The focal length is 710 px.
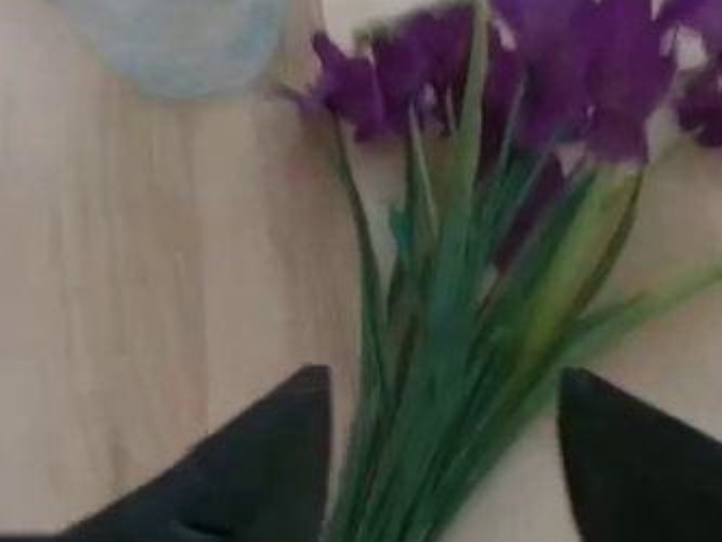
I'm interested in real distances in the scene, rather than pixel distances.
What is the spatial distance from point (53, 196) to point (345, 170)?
0.094 m

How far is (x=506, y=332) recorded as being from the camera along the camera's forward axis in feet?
0.537

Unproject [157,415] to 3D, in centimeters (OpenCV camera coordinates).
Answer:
(-5.3, 3.7, 18.3)

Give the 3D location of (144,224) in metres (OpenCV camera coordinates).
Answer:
(-0.065, -0.014, 0.212)

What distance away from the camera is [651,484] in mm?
76

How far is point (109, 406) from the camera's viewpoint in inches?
7.36

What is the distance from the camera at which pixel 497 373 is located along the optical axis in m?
0.162

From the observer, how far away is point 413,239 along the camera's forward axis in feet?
0.579

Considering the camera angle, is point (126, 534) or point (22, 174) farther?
point (22, 174)

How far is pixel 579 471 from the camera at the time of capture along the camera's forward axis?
9.5 centimetres

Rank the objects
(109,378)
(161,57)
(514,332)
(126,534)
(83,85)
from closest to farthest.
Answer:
(126,534)
(514,332)
(109,378)
(161,57)
(83,85)

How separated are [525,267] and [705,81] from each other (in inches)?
3.08

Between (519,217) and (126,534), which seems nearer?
(126,534)

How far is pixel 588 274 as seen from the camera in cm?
17.9

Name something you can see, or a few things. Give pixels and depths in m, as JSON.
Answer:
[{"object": "stems", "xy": [434, 367], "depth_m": 0.160}]

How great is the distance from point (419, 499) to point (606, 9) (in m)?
0.109

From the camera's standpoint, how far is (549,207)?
0.170 metres
